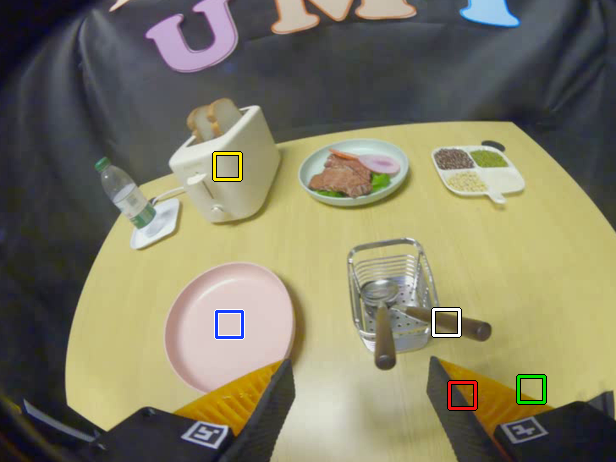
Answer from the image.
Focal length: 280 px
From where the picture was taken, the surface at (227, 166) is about 43 centimeters away.
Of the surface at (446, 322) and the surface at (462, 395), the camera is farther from the surface at (446, 322).
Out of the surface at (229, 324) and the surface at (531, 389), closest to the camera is the surface at (531, 389).
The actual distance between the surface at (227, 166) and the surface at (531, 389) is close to 55 centimeters.
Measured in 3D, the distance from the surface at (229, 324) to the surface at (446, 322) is 30 centimeters.
